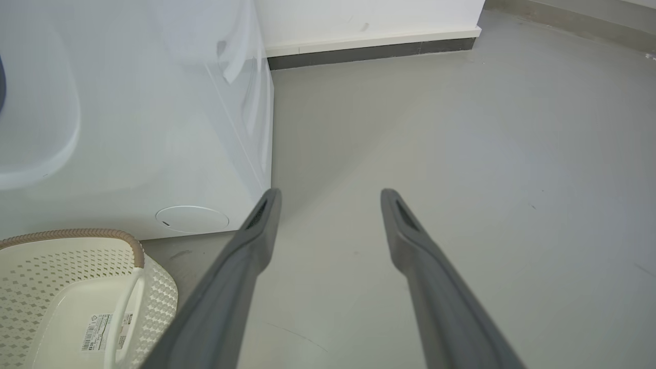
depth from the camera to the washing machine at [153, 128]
10.4 inches
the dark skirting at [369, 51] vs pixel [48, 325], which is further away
the dark skirting at [369, 51]
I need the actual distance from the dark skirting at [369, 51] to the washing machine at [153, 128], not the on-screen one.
29.4 inches
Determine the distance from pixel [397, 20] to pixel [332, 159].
19.6 inches
